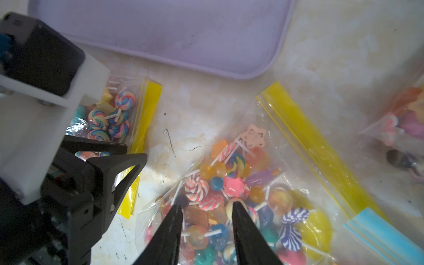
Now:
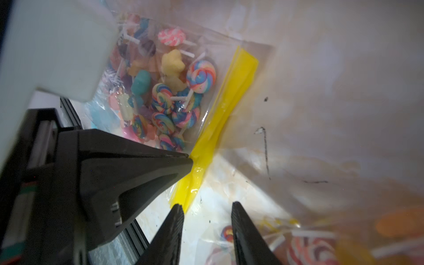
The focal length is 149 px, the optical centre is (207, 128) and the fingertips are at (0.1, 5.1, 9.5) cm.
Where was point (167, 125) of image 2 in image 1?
[103, 137]
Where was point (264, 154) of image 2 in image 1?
[170, 144]
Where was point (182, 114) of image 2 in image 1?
[116, 128]
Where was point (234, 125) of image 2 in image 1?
[151, 133]
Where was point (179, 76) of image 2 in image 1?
[109, 102]
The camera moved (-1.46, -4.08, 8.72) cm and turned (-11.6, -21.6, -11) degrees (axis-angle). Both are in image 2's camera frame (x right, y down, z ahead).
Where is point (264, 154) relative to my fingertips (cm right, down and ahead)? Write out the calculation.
In image 1: (170, 144)
Lens distortion: small
Without the rotation = (170, 144) rotated by (11.6, 21.6, 11) degrees = (227, 112)
Disparity in y = 112 − 154 = -42 px
Pixels from centre = 112 − 128 = -16 px
Depth = (focal length × move down − pixels from centre × move ahead) ÷ disparity = (149 × (-4.08) − (-16) × 8.72) ÷ (-42) = (-607.92 − (-139.52)) ÷ (-42) = -468.4 ÷ (-42) = 11.2 cm
Right of the camera = (x − centre x) × depth ÷ focal length = (264 − 207) × 11.2 ÷ 149 = 4.3 cm
Down from the camera = (y − centre y) × depth ÷ focal length = (154 − 128) × 11.2 ÷ 149 = 2.0 cm
Offset = (right, down, depth) − fingertips = (4.3, 2.0, 11.2) − (0.1, 5.1, 9.5) = (4.2, -3.1, 1.7) cm
Between the fingers? no
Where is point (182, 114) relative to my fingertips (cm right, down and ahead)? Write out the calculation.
In image 1: (116, 128)
Lens distortion: small, but non-square pixels can throw off triangulation
Depth ≈ 14.1 cm
Right of the camera = (x − centre x) × depth ÷ focal length = (182 − 207) × 14.1 ÷ 149 = -2.4 cm
Down from the camera = (y − centre y) × depth ÷ focal length = (114 − 128) × 14.1 ÷ 149 = -1.3 cm
Offset = (right, down, depth) − fingertips = (-2.4, -1.3, 14.1) − (0.1, 5.1, 9.5) = (-2.5, -6.4, 4.6) cm
Between the fingers? no
